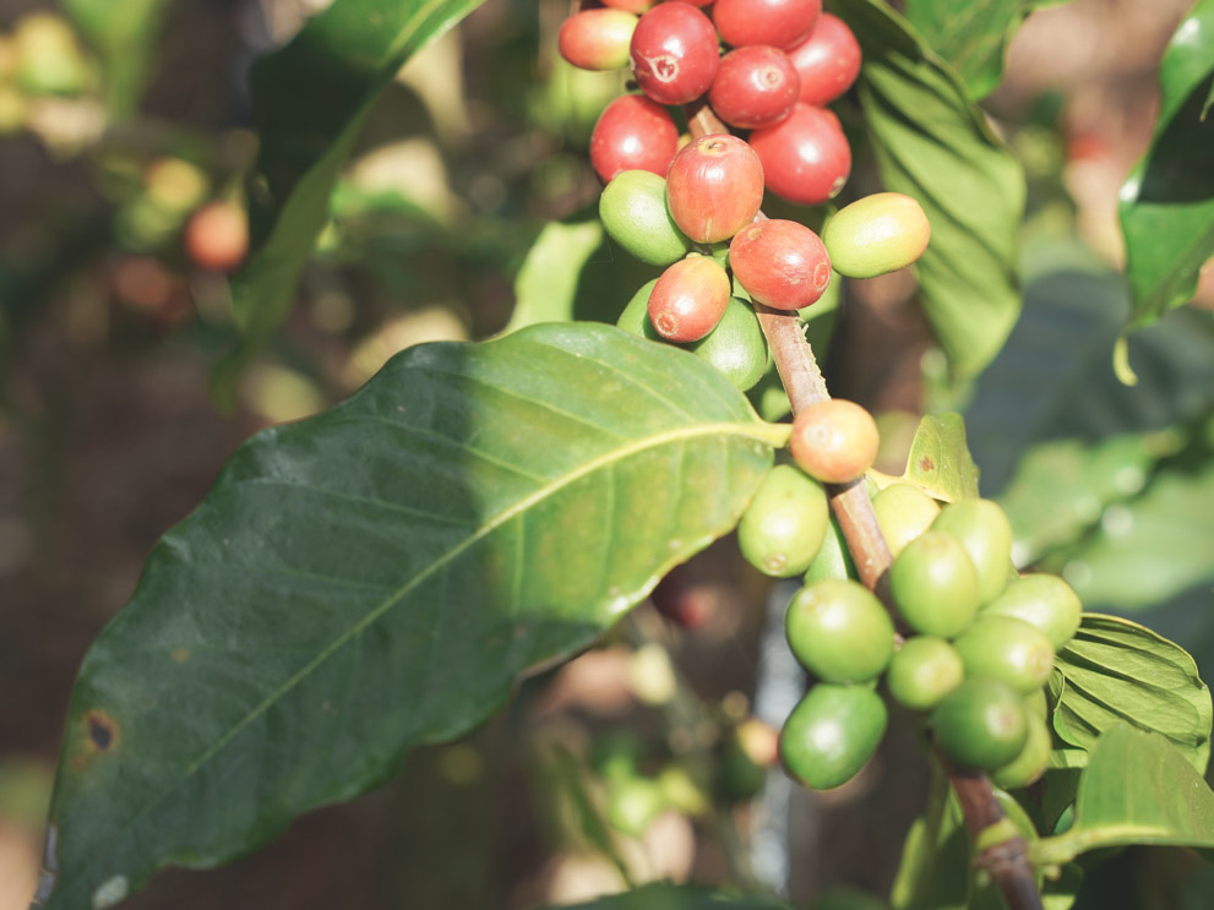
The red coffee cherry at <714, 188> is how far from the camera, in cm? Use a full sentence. The distance between the camera and the red coffee cherry at <714, 188> comes out to 18.3 centimeters.
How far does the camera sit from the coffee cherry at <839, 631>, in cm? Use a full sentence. The coffee cherry at <839, 631> lies at roughly 16.5 centimeters from the camera.
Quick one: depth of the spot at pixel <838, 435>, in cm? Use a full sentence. The camera is separated from the spot at pixel <838, 435> by 17.2 centimeters.
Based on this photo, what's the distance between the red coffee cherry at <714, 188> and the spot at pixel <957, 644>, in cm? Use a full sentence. Between the red coffee cherry at <714, 188> and the spot at pixel <957, 644>, the distance is 6.9 centimeters.
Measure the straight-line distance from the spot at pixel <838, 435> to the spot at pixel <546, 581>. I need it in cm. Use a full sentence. The distance of the spot at pixel <838, 435> from the spot at pixel <546, 581> is about 4.1 centimeters.
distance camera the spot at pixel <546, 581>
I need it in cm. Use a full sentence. The image puts the spot at pixel <546, 581> at a depth of 16.8 centimeters.
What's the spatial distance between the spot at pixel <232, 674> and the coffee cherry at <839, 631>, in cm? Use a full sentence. The distance of the spot at pixel <232, 674> from the coffee cherry at <839, 631> is about 7.3 centimeters.
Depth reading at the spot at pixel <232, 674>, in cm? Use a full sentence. The spot at pixel <232, 674> has a depth from the camera of 16.1 centimeters.
